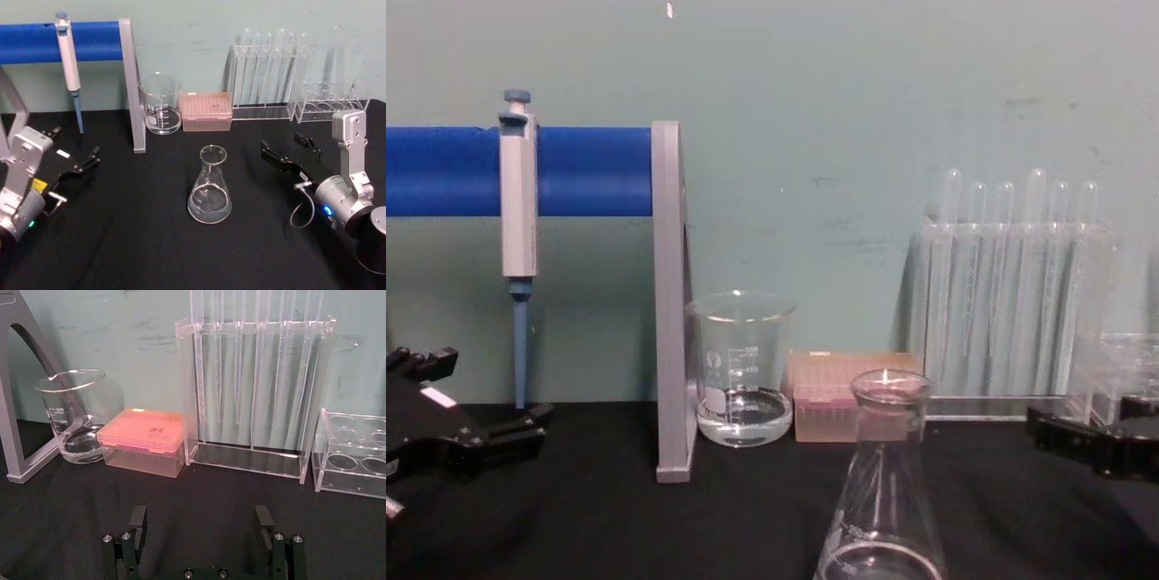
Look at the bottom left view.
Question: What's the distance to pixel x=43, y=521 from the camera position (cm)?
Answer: I'd say 29.6 cm.

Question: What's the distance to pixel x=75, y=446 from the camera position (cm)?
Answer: I'd say 36.9 cm.

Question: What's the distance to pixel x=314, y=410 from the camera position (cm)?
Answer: I'd say 31.8 cm.

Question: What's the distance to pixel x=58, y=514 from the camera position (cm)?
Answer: I'd say 30.5 cm.

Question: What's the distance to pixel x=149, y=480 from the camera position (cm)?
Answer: I'd say 34.9 cm.

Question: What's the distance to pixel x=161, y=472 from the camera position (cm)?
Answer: I'd say 35.3 cm.

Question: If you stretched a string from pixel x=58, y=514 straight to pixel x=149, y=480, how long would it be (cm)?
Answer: Roughly 11.3 cm in a straight line.

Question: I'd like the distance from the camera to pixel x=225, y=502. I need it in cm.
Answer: Its depth is about 30.9 cm.

